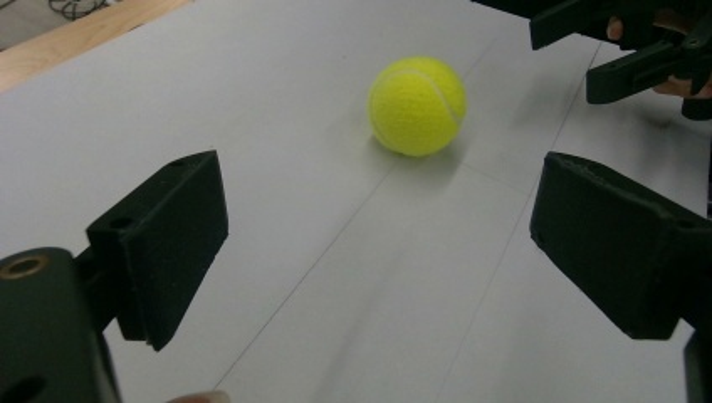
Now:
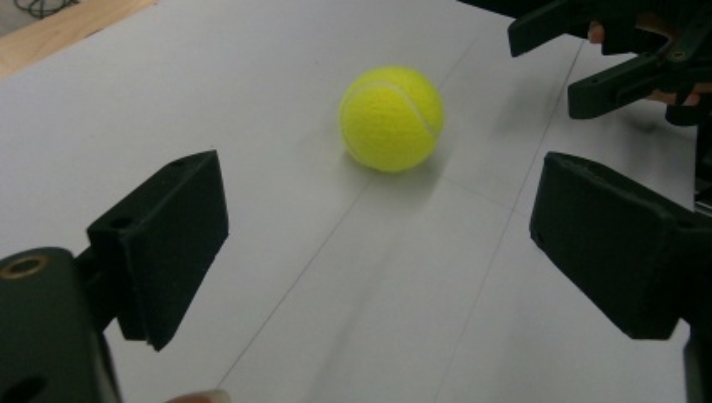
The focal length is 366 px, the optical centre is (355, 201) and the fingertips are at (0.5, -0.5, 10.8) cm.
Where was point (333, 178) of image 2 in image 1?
[358, 163]
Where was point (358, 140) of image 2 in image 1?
[386, 124]
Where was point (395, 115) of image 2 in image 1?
[422, 99]
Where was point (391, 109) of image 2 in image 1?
[418, 94]
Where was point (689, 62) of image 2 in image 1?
[704, 49]
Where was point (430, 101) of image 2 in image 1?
[455, 88]
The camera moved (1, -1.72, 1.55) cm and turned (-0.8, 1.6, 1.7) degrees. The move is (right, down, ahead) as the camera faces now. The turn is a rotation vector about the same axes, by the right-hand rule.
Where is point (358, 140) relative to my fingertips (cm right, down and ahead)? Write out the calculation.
In image 1: (386, 124)
Lens distortion: small
Corrected for the turn = (386, 124) rotated by (0.8, -1.6, -1.7) degrees = (373, 118)
Disparity in y = 118 − 140 = -22 px
Pixels from centre = 118 − 201 = -83 px
Depth = (focal length × move down − pixels from centre × move ahead) ÷ disparity = (366 × (-1.72) − (-83) × 1.55) ÷ (-22) = (-629.52 − (-128.65)) ÷ (-22) = -500.87 ÷ (-22) = 22.8 cm
Right of the camera = (x − centre x) × depth ÷ focal length = (358 − 355) × 22.8 ÷ 366 = 0.2 cm
Down from the camera = (y − centre y) × depth ÷ focal length = (140 − 201) × 22.8 ÷ 366 = -3.8 cm
From the fingertips = (right, down, depth) − fingertips = (0.2, -3.8, 22.8) − (0.5, -0.5, 10.8) = (-0.3, -3.3, 12.0) cm
Between the fingers? no
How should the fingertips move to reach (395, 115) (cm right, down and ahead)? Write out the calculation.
In image 1: (422, 99)
Lens distortion: small
Corrected for the turn = (422, 99) rotated by (0.8, -1.6, -1.7) degrees = (409, 92)
Disparity in y = 92 − 115 = -23 px
Pixels from centre = 92 − 201 = -109 px
Depth = (focal length × move down − pixels from centre × move ahead) ÷ disparity = (366 × (-1.72) − (-109) × 1.55) ÷ (-23) = (-629.52 − (-168.95)) ÷ (-23) = -460.57 ÷ (-23) = 20.0 cm
Right of the camera = (x − centre x) × depth ÷ focal length = (395 − 355) × 20.0 ÷ 366 = 2.2 cm
Down from the camera = (y − centre y) × depth ÷ focal length = (115 − 201) × 20.0 ÷ 366 = -4.7 cm
From the fingertips = (right, down, depth) − fingertips = (2.2, -4.7, 20.0) − (0.5, -0.5, 10.8) = (1.7, -4.2, 9.2) cm
Between the fingers? no
